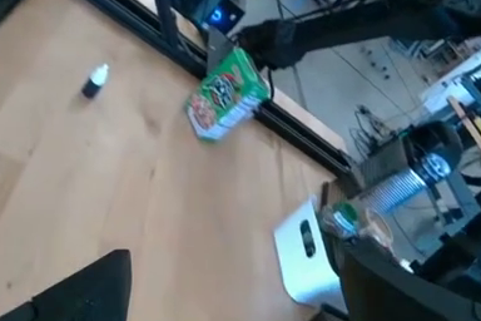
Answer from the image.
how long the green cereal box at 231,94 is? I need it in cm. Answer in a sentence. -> Measured end to end, the green cereal box at 231,94 is approximately 12.6 centimetres.
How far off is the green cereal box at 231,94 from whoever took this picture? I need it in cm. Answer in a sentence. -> From where the picture was taken, the green cereal box at 231,94 is about 59.0 centimetres away.
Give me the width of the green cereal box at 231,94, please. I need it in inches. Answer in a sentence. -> A gripper closing on the green cereal box at 231,94 needs an opening of about 3.5 inches.
